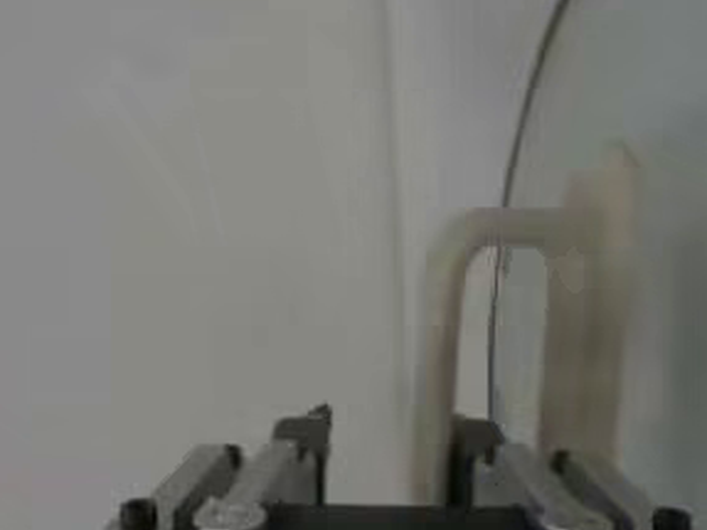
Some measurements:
Operator: If I'm looking through this camera, how far away is the spot at pixel (28, 25)? Round it.
Robot: 54 centimeters.
Operator: For the spot at pixel (688, 230) and the spot at pixel (432, 6), which is farther from the camera?
Robot: The spot at pixel (432, 6).
Operator: Which one's nearer, the spot at pixel (594, 67) or the spot at pixel (698, 85)?
Robot: The spot at pixel (698, 85).
